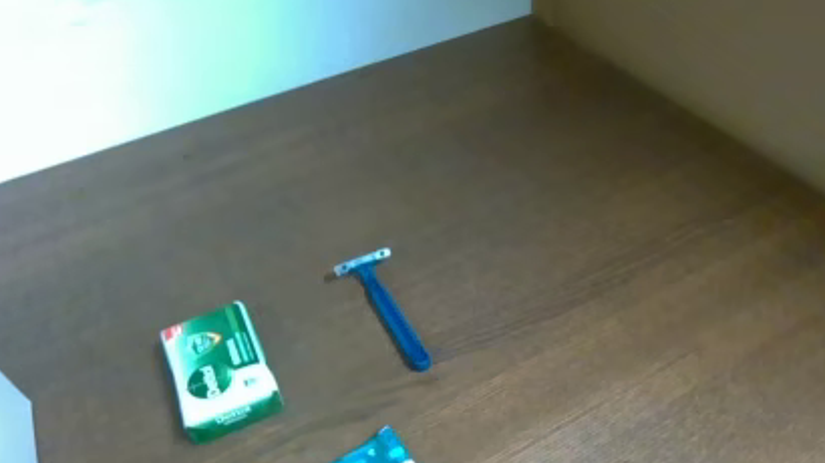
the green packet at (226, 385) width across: 0.055 m
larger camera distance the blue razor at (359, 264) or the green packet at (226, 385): the blue razor
